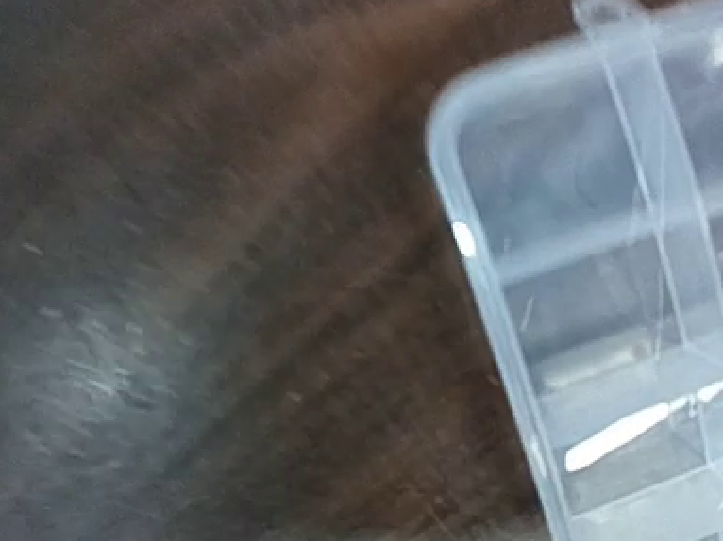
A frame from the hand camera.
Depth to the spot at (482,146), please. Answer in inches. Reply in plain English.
Looking through the camera, the spot at (482,146) is about 4 inches away.
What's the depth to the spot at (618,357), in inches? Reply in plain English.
The depth of the spot at (618,357) is 4 inches.
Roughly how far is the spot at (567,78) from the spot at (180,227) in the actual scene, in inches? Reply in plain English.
The actual distance between the spot at (567,78) and the spot at (180,227) is close to 3 inches.
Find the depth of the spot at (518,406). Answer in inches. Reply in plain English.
Relative to the camera, the spot at (518,406) sits at a depth of 4 inches.
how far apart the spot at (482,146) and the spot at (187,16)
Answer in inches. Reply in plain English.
Between the spot at (482,146) and the spot at (187,16), the distance is 2 inches.
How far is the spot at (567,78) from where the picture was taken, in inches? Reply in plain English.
The scene depth at the spot at (567,78) is 4 inches.
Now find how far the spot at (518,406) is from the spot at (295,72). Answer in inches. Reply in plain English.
The spot at (518,406) lies at a distance from the spot at (295,72) of about 3 inches.
